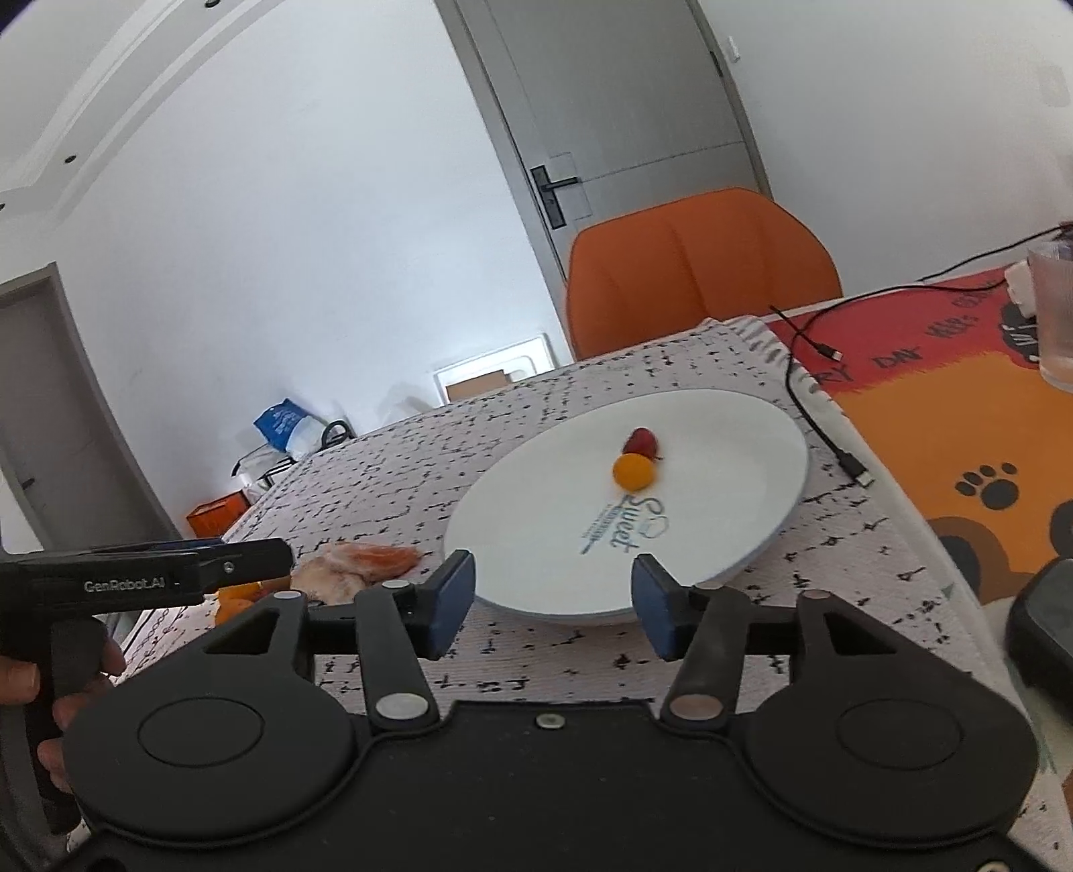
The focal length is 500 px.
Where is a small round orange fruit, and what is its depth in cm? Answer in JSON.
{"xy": [631, 470], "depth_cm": 30.2}
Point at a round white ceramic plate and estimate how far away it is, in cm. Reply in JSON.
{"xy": [553, 534], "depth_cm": 30.0}
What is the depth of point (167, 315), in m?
1.855
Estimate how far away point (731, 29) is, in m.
1.100
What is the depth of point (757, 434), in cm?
27.3
